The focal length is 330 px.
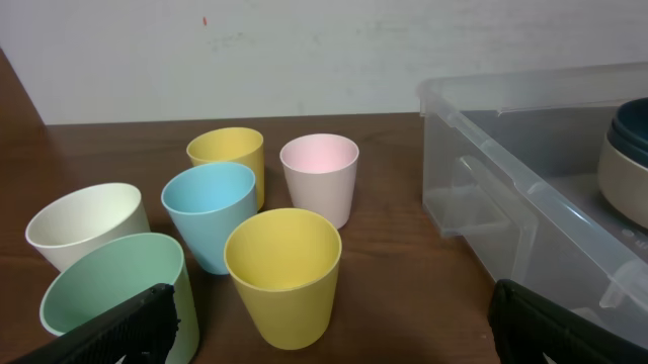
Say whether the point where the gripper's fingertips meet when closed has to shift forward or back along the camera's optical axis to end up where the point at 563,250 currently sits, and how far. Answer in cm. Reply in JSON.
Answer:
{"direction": "forward", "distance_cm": 7.6}

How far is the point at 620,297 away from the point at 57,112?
0.778 m

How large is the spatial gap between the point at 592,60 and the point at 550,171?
0.967ft

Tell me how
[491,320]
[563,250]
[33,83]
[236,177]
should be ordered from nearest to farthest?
[491,320]
[563,250]
[236,177]
[33,83]

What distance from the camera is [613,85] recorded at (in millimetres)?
338

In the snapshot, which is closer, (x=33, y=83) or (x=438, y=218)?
(x=438, y=218)

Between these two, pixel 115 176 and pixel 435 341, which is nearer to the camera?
pixel 435 341

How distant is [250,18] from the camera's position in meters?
0.503

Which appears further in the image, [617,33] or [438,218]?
[617,33]

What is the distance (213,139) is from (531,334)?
34.3cm

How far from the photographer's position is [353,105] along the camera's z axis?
0.584 m

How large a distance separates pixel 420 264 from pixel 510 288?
0.766 ft

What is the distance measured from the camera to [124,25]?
50.8 centimetres

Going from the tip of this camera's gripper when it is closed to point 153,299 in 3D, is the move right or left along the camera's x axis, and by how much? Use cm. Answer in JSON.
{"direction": "left", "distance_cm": 4.5}

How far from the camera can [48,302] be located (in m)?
0.187

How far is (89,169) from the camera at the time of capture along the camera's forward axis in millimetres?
466

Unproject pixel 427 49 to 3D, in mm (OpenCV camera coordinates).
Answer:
(164, -216, 528)

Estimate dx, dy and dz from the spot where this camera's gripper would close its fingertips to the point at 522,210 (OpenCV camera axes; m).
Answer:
(0.119, -0.017, 0.100)

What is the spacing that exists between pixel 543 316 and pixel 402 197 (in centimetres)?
32.4

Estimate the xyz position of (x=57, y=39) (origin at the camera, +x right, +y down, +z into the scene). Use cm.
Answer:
(-43.0, -22.9, 52.0)

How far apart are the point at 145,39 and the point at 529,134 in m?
0.565

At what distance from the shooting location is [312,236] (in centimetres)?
24.2

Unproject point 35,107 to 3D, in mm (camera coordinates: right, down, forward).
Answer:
(-520, -135, 582)

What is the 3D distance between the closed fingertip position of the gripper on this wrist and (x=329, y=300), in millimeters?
137

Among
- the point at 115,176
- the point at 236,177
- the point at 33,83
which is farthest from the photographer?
the point at 33,83

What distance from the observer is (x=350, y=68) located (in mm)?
546

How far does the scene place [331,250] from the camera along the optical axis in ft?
0.739
